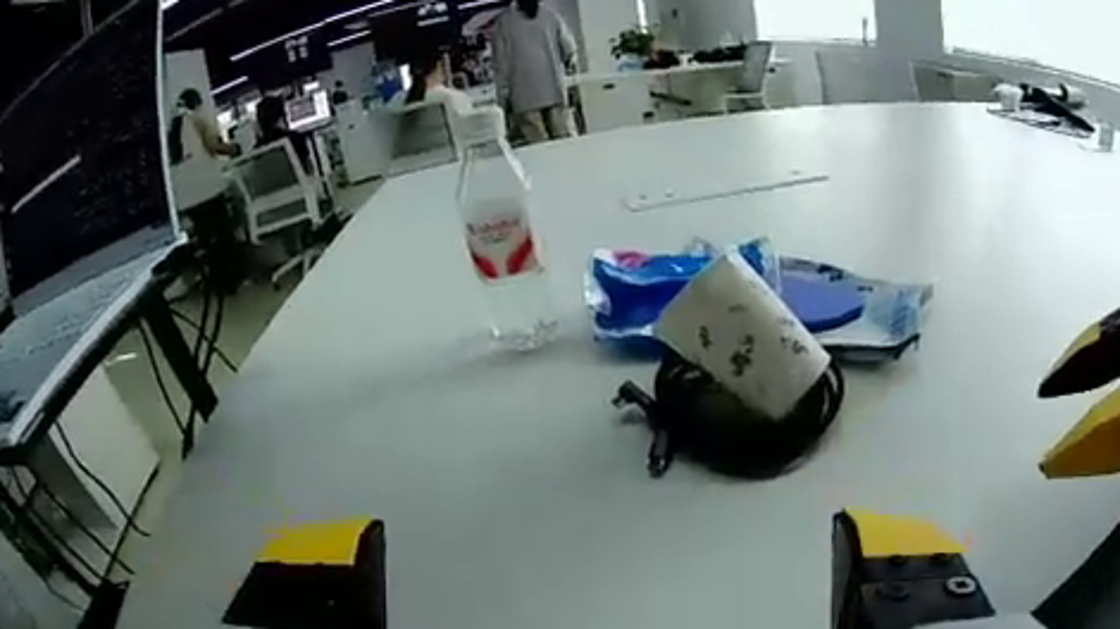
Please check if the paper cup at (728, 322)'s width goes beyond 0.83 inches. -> yes
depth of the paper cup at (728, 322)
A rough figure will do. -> about 0.24 meters
